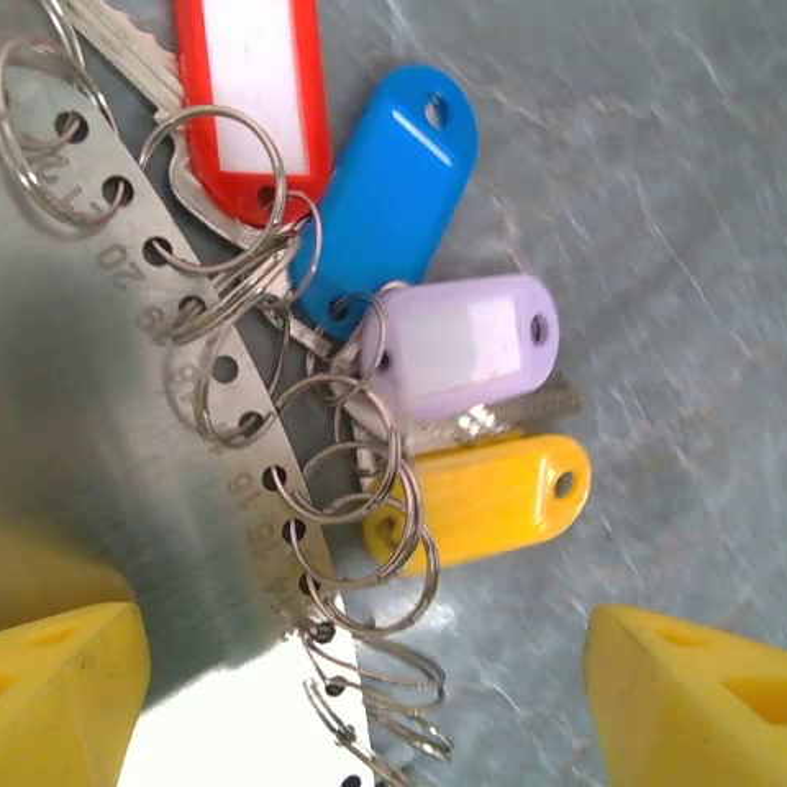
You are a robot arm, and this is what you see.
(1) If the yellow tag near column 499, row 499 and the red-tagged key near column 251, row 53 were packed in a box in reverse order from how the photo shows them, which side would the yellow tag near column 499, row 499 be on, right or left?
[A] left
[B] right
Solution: A
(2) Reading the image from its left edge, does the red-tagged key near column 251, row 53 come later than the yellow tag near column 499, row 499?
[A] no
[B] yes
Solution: A
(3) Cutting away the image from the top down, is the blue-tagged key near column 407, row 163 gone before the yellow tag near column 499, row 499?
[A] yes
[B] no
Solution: A
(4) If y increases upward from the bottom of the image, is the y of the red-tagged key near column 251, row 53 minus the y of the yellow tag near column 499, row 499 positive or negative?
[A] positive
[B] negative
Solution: A
